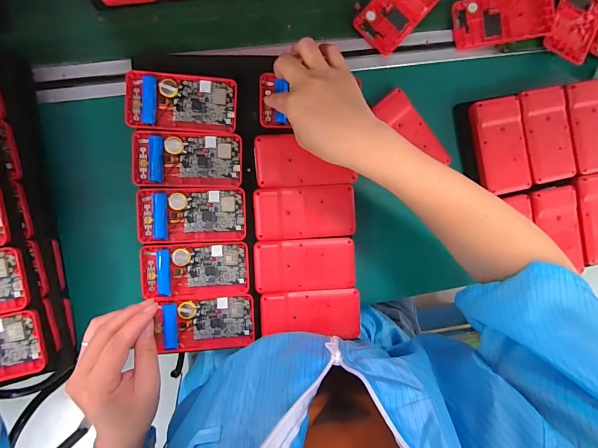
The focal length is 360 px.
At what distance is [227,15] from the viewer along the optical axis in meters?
0.435

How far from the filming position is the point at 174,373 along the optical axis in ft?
1.789

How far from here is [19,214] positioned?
367mm

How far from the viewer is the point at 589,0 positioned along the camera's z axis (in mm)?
467

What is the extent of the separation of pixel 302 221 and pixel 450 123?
0.244 meters

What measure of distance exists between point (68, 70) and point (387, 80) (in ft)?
1.259

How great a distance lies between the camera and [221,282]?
42.7 cm

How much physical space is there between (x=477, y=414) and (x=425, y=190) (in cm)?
18.9

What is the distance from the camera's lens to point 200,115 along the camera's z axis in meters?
0.417

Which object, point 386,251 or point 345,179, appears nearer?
point 345,179

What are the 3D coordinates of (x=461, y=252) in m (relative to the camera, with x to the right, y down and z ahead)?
(0.162, 0.028, 0.360)

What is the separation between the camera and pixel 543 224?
472 millimetres

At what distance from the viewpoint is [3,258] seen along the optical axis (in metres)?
0.348

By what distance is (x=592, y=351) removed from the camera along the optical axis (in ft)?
0.891

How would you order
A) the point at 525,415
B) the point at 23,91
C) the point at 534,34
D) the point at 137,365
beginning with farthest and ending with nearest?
the point at 534,34 → the point at 23,91 → the point at 137,365 → the point at 525,415

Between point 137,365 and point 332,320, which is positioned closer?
point 137,365

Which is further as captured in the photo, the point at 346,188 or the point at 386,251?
the point at 386,251

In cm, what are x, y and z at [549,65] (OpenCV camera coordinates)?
(34.2, -21.6, 49.1)

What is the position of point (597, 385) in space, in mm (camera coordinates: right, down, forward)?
(205, 111, 247)

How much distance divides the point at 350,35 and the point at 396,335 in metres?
0.411

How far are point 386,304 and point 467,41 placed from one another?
42.2 cm

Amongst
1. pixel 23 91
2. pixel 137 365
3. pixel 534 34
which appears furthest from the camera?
pixel 534 34

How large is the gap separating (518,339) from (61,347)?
17.49 inches
